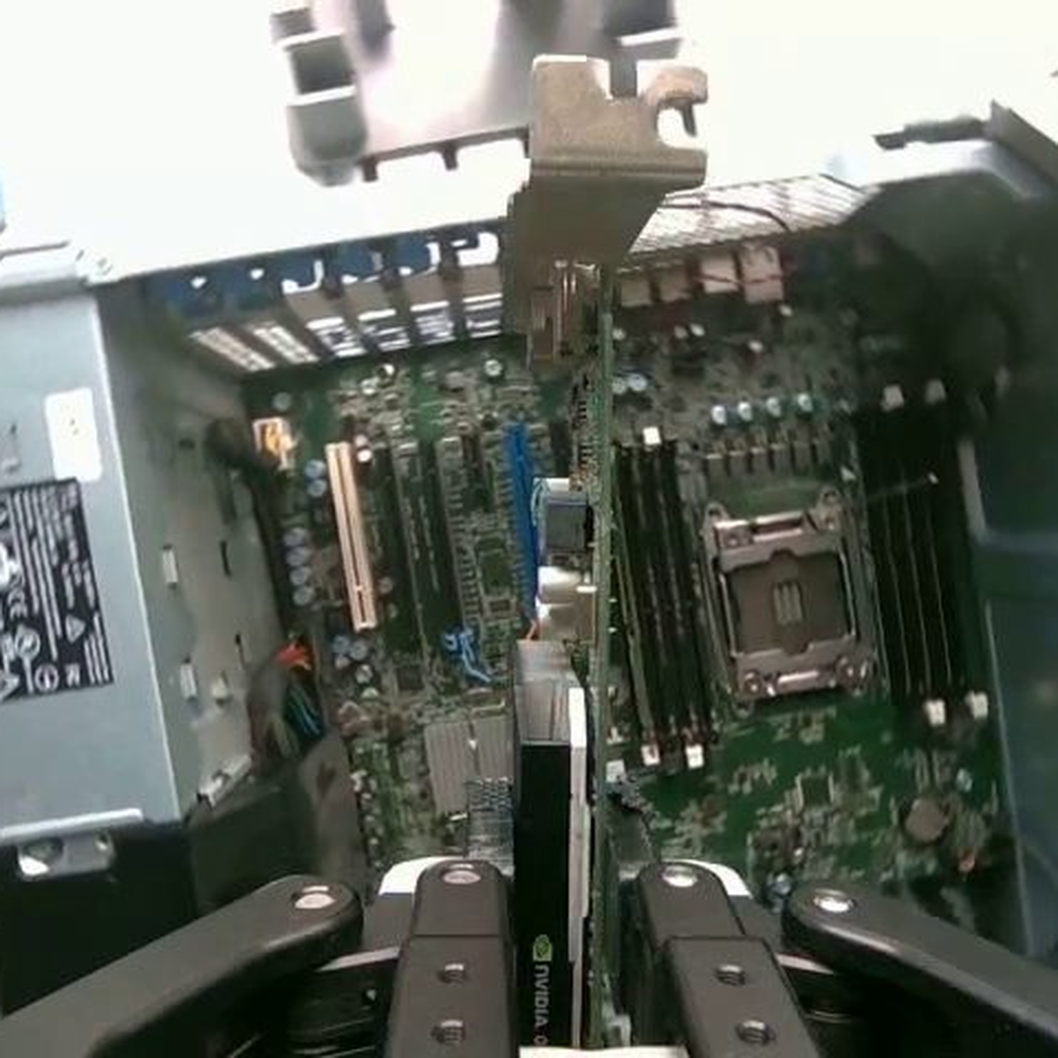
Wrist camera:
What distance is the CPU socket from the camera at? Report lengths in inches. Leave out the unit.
16
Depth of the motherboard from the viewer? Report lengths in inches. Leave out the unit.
16
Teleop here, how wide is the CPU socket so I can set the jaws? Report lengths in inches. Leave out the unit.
3
